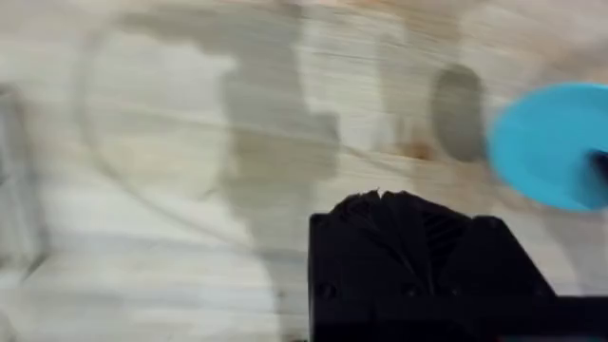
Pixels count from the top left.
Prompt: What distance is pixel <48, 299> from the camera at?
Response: 38.9 cm.

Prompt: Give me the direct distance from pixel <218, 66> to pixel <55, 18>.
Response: 14.4 cm.

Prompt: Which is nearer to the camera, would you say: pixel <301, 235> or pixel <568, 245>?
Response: Pixel <301, 235>.

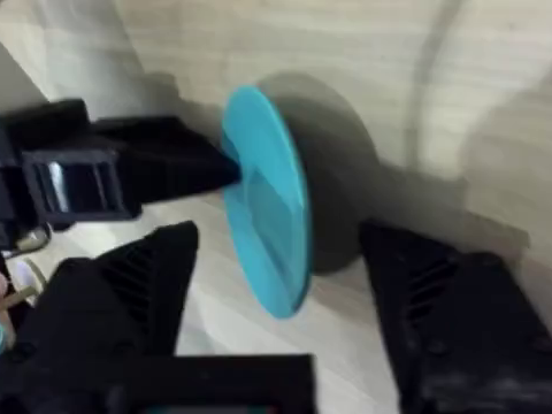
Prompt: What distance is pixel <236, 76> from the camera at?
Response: 22.9 cm.

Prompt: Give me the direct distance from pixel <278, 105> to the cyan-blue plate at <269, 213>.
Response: 5.7 cm.

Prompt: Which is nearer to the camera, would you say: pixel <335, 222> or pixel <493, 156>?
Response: Pixel <493, 156>.

